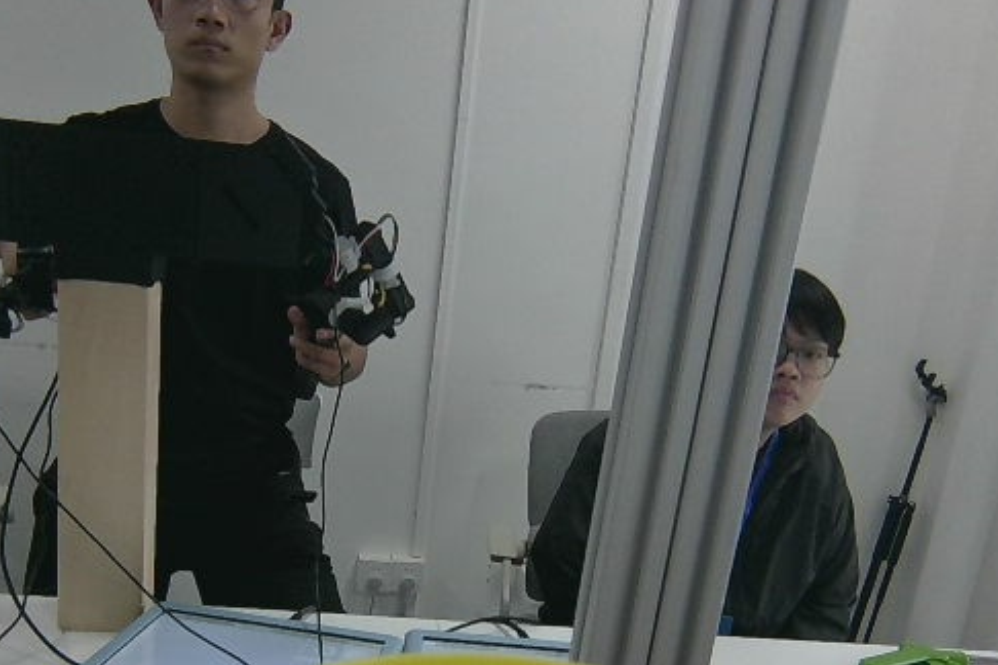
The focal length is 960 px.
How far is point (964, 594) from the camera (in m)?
2.18
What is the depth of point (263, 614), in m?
1.12
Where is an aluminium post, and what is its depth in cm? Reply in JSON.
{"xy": [734, 325], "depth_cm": 41.5}
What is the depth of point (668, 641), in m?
0.46
